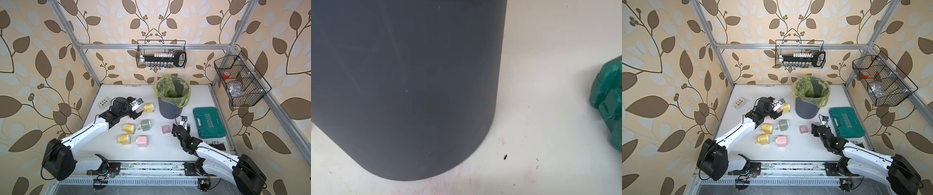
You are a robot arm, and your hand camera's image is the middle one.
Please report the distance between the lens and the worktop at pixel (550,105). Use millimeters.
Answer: 294 mm
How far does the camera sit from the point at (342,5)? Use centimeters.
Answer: 9.8 cm
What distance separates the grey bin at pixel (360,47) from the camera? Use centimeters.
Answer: 11.4 cm
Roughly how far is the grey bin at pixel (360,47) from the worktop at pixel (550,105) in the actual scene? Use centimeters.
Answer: 23.2 cm
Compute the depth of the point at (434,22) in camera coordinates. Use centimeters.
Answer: 12.2 cm
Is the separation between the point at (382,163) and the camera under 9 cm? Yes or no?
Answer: no
